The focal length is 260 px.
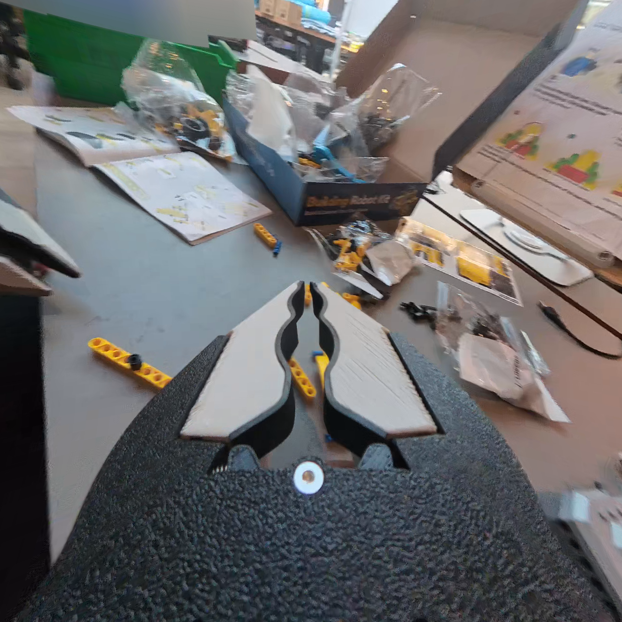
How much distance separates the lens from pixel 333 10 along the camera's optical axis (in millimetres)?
3823

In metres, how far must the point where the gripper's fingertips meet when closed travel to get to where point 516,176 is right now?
0.449

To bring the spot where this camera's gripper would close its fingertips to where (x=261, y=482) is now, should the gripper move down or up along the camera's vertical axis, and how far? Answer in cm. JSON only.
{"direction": "down", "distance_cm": 4.7}

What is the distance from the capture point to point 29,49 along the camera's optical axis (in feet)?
1.219

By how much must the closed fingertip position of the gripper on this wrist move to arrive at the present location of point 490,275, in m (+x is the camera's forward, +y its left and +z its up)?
(0.232, -0.266, 0.038)

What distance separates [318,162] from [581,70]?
0.389 metres

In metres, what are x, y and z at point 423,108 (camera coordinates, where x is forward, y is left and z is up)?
(0.444, -0.191, 0.345)

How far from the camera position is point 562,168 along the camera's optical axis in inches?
14.83

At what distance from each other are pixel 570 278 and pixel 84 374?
0.653 metres

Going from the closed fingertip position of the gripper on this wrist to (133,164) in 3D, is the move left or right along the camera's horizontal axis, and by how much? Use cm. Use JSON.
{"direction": "left", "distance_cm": 21.6}

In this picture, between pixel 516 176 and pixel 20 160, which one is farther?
pixel 20 160

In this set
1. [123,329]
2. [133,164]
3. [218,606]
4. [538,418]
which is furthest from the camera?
[133,164]

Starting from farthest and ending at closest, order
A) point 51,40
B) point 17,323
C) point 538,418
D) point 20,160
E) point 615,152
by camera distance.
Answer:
point 20,160 > point 51,40 > point 615,152 > point 17,323 > point 538,418

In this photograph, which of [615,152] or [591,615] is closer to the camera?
[591,615]

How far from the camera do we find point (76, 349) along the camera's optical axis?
17.1cm

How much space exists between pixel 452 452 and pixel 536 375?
0.283m

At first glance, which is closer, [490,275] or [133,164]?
[133,164]

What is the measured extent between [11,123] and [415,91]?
8.047 ft

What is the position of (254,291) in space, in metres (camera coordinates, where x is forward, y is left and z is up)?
(0.246, 0.054, 0.018)

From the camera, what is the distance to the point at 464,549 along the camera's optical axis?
0.140 feet

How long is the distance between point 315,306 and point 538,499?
21.1 cm

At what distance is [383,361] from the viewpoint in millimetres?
85

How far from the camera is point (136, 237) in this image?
0.835 ft

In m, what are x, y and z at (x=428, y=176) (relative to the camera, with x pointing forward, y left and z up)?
(0.419, -0.188, 0.215)

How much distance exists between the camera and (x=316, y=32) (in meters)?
2.495

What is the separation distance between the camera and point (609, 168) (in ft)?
1.153
